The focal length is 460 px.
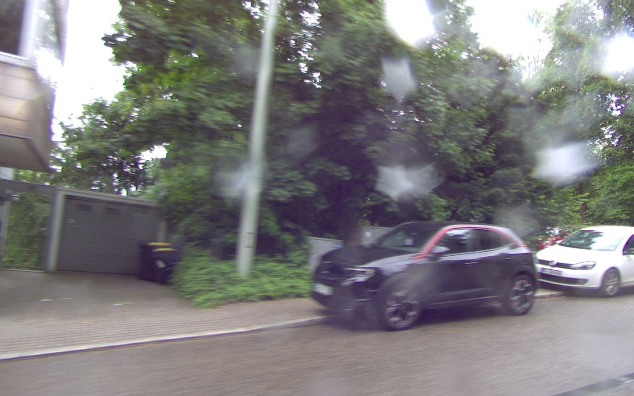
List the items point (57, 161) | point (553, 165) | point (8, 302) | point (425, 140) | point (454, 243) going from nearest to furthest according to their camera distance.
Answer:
point (454, 243)
point (8, 302)
point (425, 140)
point (553, 165)
point (57, 161)

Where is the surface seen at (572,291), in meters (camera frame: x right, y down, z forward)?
(5.73, 2.02, 10.03)

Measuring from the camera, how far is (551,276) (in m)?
10.2

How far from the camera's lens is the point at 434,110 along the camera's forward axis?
1037 cm

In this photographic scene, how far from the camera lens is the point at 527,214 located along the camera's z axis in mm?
13410

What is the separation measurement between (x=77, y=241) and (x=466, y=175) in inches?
458

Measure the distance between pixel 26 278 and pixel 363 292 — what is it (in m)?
8.89

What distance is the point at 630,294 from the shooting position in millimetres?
9596

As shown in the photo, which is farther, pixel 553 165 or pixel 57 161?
pixel 57 161

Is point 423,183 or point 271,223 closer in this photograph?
point 271,223

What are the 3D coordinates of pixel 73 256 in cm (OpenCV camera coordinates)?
(-701, 162, 1332)

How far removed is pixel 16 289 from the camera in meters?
9.57

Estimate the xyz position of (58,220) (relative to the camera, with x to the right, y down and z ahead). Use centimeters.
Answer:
(-729, 63, 1313)

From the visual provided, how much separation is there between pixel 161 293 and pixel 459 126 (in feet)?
30.4

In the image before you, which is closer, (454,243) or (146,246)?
(454,243)

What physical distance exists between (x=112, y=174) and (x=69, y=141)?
239 cm

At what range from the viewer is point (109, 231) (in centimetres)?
1376

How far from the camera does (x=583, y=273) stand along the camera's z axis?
383 inches

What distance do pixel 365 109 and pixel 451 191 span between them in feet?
14.3

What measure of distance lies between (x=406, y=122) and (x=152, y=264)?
7.90m

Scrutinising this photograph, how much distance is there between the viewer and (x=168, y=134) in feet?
37.0

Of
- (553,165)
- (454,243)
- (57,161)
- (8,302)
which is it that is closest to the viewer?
(454,243)

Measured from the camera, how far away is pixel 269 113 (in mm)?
10633
